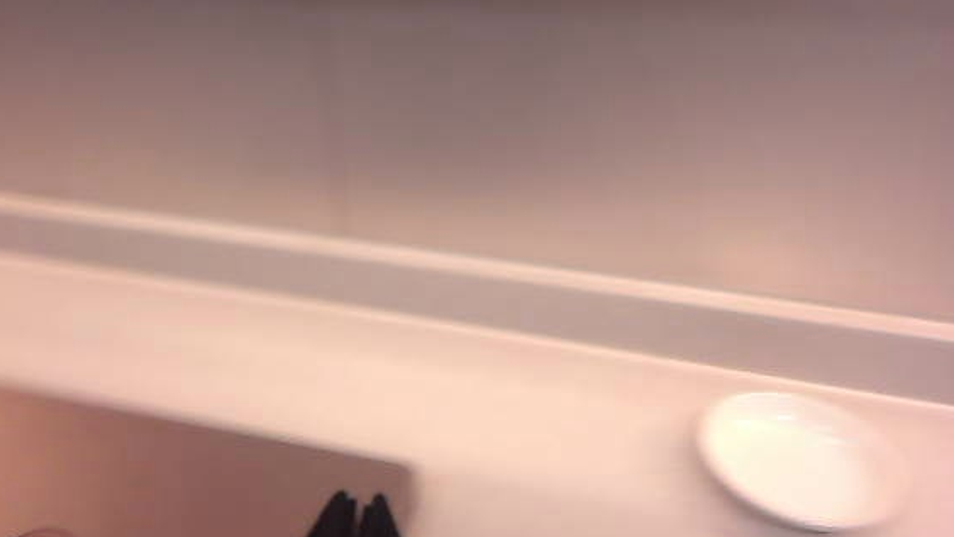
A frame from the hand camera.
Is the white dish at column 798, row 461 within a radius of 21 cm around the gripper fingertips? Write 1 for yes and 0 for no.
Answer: 0
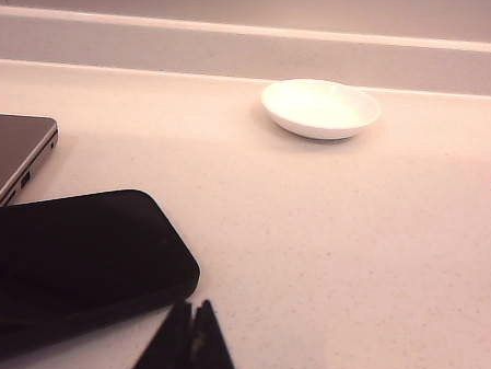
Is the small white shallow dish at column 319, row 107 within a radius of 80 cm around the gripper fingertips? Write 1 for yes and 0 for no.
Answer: 1
